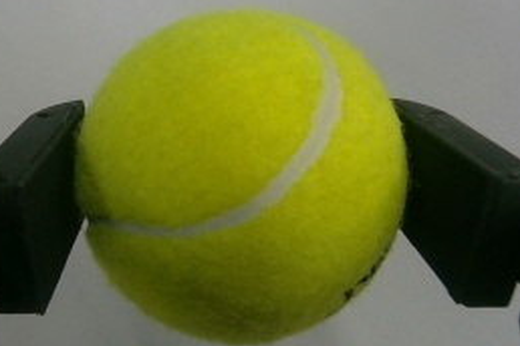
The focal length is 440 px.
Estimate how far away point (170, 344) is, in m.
0.168
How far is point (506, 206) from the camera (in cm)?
6.9
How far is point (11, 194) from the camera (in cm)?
6.7
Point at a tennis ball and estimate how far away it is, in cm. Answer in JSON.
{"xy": [240, 161], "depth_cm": 6.7}
